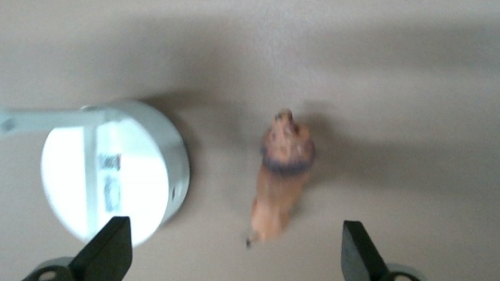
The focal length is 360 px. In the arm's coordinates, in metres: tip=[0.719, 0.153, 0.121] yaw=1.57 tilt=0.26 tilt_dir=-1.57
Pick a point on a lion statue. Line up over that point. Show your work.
Lion statue: at (282, 174)
Going straight down, the gripper lands at: (269, 195)
Gap right in the image ≈ 0.012 m
Gap up in the image ≈ 0.019 m
Image right, in the arm's axes = (cos(yaw), sin(yaw)) = (cos(1.57), sin(1.57)) = (0.001, 1.000)
Image up, in the arm's axes = (-sin(yaw), cos(yaw)) = (-1.000, 0.001)
Move = gap right × image right + gap up × image up = 0.012 × (0.001, 1.000) + 0.019 × (-1.000, 0.001) = (-0.019, 0.012) m
Goal = tip + move = (0.719, 0.153) + (-0.019, 0.012) = (0.700, 0.165) m
Distance to move = √((-0.019)² + 0.012²) = 0.022 m
Lined up already (within 0.02 m)? 0.022 ≥ 0.02, so no
